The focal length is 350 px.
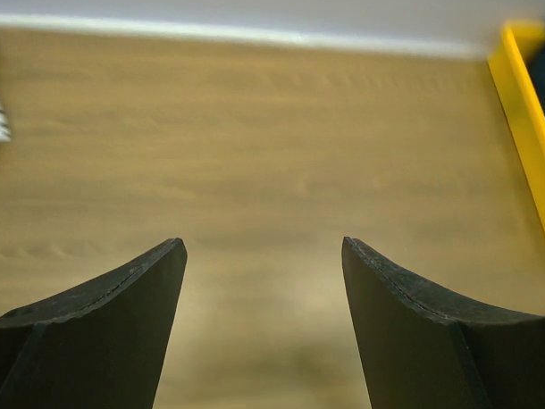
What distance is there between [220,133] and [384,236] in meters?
0.259

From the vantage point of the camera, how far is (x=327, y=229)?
452mm

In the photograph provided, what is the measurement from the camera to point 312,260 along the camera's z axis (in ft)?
1.430

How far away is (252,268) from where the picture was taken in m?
0.422

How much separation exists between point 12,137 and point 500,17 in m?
0.719

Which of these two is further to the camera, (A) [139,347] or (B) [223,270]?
(B) [223,270]

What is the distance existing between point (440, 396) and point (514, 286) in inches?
19.72

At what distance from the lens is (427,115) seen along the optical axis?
0.535 m

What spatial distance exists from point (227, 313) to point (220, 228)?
0.102m

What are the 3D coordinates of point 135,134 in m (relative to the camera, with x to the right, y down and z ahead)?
(-0.178, -0.091, 0.454)

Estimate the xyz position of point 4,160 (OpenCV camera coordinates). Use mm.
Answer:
(-320, -53, 418)

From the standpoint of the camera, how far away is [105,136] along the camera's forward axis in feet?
1.469

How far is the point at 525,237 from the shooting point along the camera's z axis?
1.613 ft

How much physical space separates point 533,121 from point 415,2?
243mm

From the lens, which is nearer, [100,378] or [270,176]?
[100,378]

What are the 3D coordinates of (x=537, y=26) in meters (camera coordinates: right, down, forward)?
(0.427, -0.287, 0.556)

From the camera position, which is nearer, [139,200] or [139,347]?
[139,347]

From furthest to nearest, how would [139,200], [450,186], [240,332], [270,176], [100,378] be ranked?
[450,186] > [270,176] > [139,200] > [240,332] > [100,378]

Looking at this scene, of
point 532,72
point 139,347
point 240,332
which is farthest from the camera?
point 532,72

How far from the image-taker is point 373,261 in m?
0.112

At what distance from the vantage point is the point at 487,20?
0.546m

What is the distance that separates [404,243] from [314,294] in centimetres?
14.3

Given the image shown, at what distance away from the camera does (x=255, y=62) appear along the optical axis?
51.9 centimetres
